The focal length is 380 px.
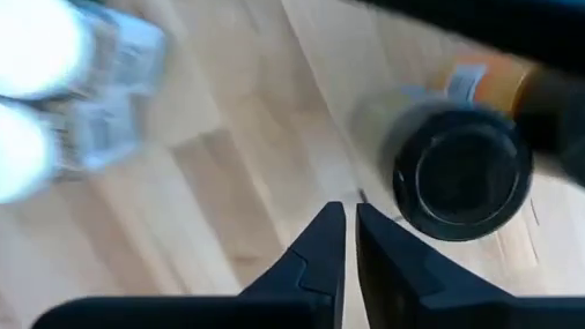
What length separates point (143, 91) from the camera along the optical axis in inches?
9.42

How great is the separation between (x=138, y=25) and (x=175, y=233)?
14.8 centimetres

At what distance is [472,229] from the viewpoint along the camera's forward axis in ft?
0.363

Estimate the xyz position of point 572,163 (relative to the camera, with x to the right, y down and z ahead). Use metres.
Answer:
(0.079, 0.000, 0.100)

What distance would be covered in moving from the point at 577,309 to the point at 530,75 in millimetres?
108

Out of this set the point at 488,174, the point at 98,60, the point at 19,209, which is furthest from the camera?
the point at 19,209

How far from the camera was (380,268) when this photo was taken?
76mm

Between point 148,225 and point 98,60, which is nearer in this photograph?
point 98,60

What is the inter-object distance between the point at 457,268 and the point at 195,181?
0.225 meters

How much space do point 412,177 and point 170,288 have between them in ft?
0.791

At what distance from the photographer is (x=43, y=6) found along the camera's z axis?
14.4cm

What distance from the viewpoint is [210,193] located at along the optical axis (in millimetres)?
272

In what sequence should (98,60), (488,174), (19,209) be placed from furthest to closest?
(19,209), (98,60), (488,174)

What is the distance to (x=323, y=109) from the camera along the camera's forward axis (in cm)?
25.5

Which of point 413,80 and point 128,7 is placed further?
point 128,7

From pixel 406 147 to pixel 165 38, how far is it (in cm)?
19.3

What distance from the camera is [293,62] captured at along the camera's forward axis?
0.810ft

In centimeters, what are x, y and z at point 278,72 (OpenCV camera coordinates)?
(-0.9, -6.2, 24.9)

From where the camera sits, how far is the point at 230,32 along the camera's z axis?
0.796ft

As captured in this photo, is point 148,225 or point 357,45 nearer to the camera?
point 357,45

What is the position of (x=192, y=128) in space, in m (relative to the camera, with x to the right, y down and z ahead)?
(-0.068, -0.025, 0.260)

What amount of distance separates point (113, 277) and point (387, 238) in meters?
0.270

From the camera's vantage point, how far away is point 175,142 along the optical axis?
0.262 meters
